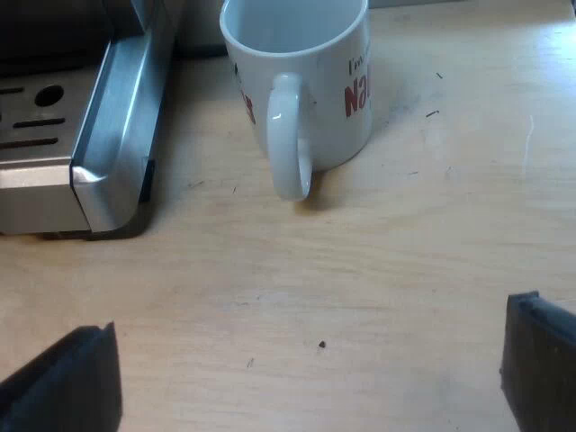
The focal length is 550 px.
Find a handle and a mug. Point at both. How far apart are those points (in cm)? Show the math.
Handle: at (289, 155), depth ≈ 27.7 cm
Mug: at (299, 53), depth ≈ 27.3 cm
Offset in the image plane ≈ 5.0 cm
Depth offset = 27.7 − 27.3 = 0.4 cm
Straight-line distance = √(offset in the image plane² + depth offset²) = √(5.0² + 0.4²) = 5.0 cm
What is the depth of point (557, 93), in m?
0.357
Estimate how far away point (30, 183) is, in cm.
30.6
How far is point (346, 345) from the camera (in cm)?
28.3
